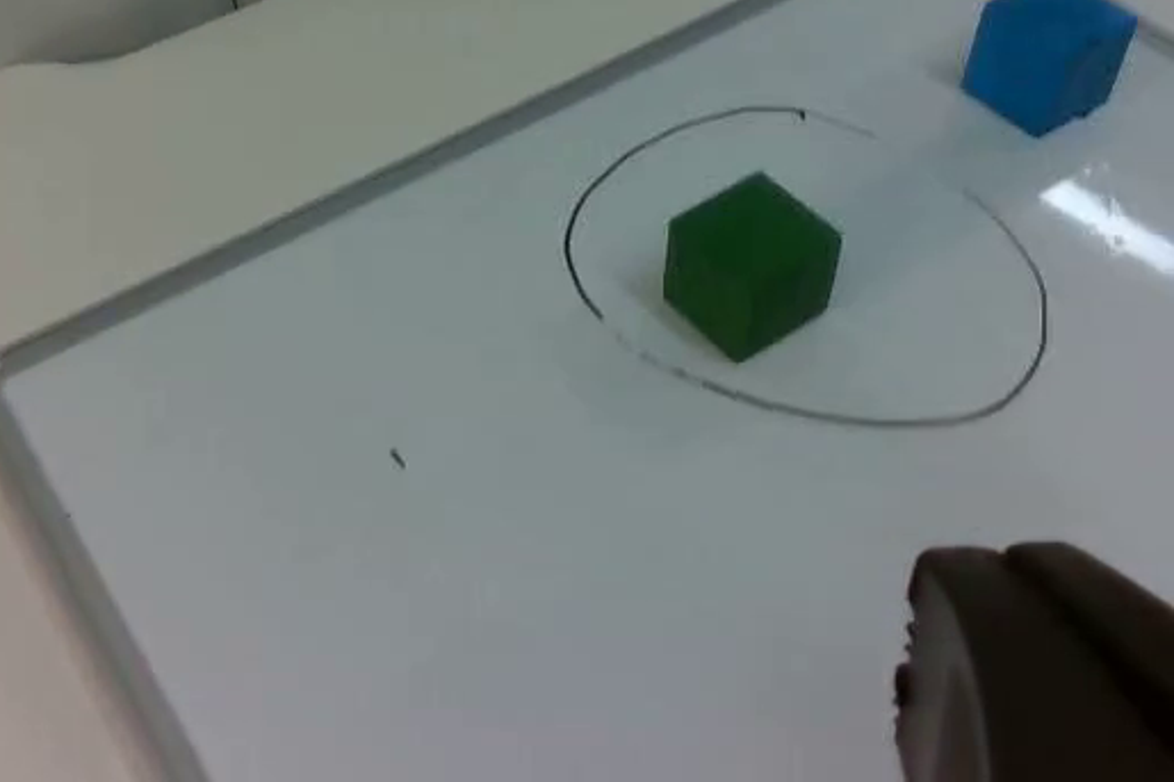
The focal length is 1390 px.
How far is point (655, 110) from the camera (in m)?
0.696
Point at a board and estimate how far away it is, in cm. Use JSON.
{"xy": [390, 491], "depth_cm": 54.5}
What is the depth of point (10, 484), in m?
0.561
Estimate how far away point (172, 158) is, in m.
0.699
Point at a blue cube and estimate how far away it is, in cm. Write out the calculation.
Location: (1049, 46)
Edge pixels: (980, 17), (1112, 90)
Size in the image = sqrt((1112 - 980)**2 + (90 - 17)**2) = 151 px
Actual size ~ 7.2 cm
Depth = focal length * actual size / size in the image = 1390 * 7.2 / 151 = 66.3 cm
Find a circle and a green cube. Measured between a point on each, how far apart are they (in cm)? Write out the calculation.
Circle: pixel (928, 336), depth ~ 58.2 cm
Green cube: pixel (751, 256), depth ~ 54.9 cm
Difference in the image plane ~ 8.7 cm
Depth difference = 58.2 - 54.9 = 3.3 cm
Distance = sqrt(difference in the image plane**2 + depth difference**2) = sqrt(8.7**2 + 3.3**2) = 9.3 cm
